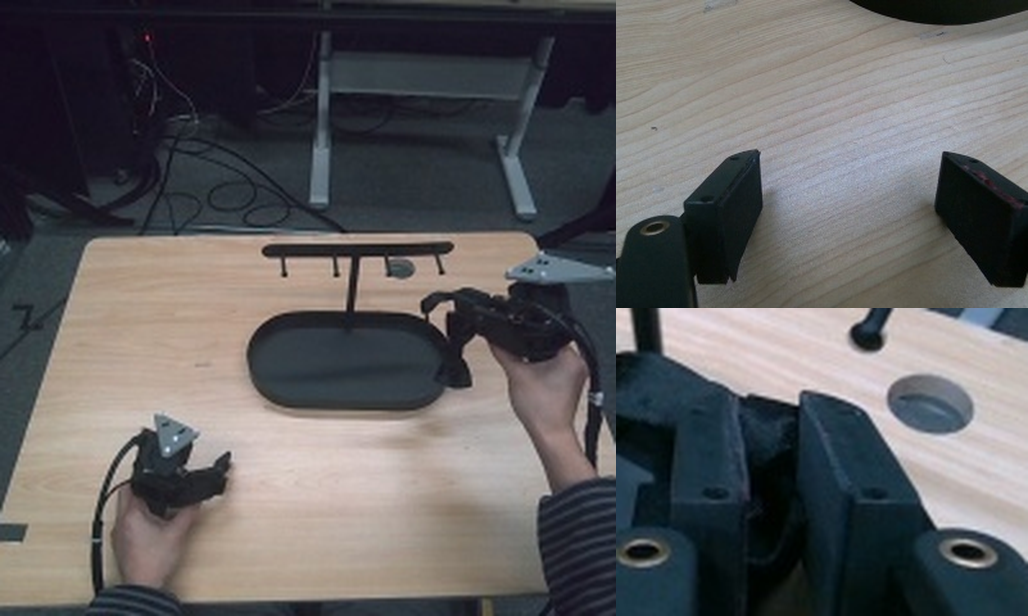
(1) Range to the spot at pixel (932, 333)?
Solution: It's roughly 444 mm from the lens.
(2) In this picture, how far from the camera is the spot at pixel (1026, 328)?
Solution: About 1511 mm.
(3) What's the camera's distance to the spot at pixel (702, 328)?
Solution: I'd say 429 mm.
